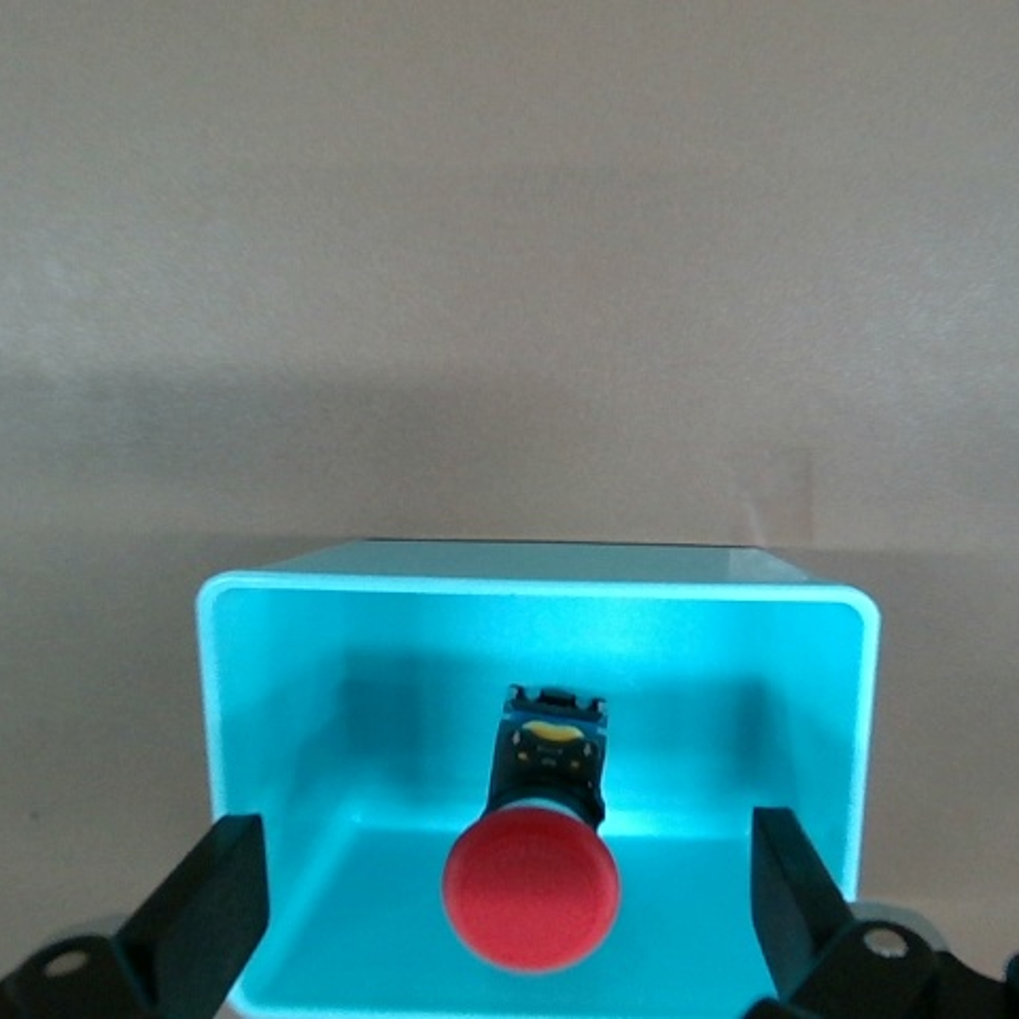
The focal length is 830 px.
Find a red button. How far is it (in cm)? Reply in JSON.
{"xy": [531, 879], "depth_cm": 17.3}
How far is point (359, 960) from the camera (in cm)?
20.5
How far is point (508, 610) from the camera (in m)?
0.244
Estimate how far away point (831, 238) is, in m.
0.222
